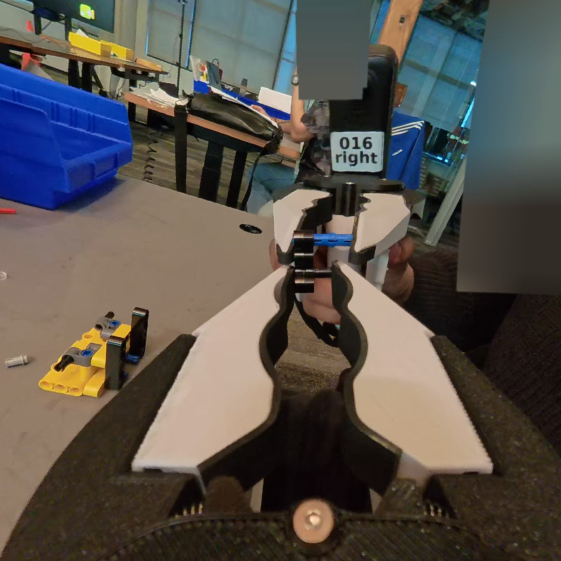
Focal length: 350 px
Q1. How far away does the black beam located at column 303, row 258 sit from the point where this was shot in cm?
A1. The z-distance from the camera to the black beam located at column 303, row 258 is 14.0 cm.

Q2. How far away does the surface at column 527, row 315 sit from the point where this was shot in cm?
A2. The z-distance from the camera to the surface at column 527, row 315 is 23.4 cm.

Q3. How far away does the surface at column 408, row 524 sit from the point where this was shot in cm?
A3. The z-distance from the camera to the surface at column 408, row 524 is 4.7 cm.

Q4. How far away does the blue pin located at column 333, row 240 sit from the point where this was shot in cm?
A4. The z-distance from the camera to the blue pin located at column 333, row 240 is 14.4 cm.

